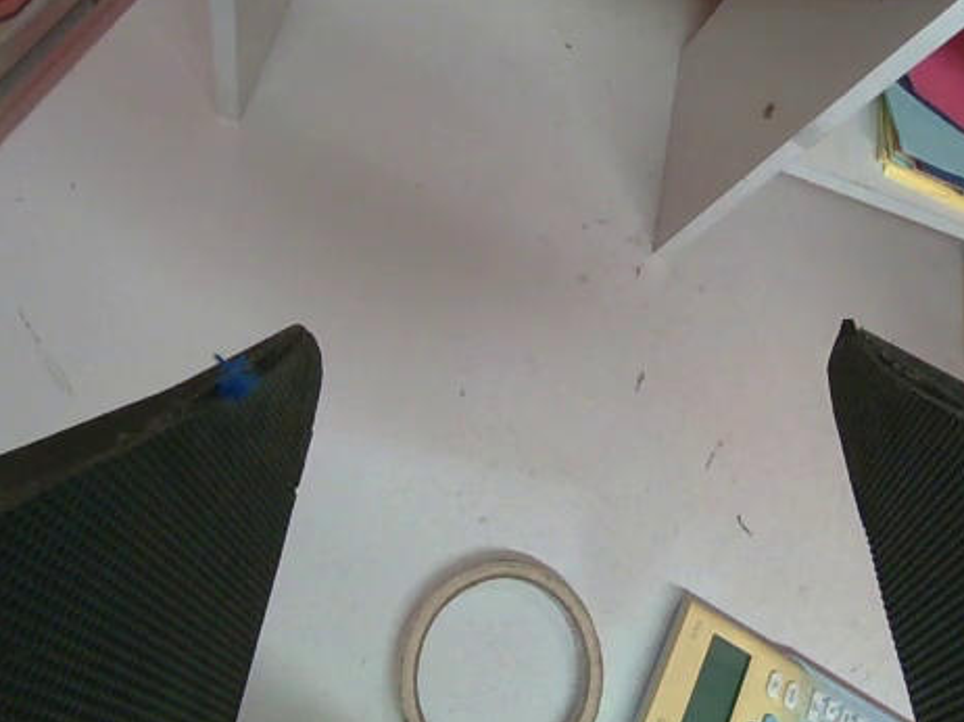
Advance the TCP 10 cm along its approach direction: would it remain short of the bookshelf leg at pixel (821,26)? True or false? true
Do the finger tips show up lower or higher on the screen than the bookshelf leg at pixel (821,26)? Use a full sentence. In the photo, the finger tips appear lower than the bookshelf leg at pixel (821,26).
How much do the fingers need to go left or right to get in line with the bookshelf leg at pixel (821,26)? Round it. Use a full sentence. Lining my fingers up with the bookshelf leg at pixel (821,26) takes a sideways move of 11 cm right.
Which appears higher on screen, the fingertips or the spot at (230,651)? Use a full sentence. In the frame, the fingertips appear higher than the spot at (230,651).
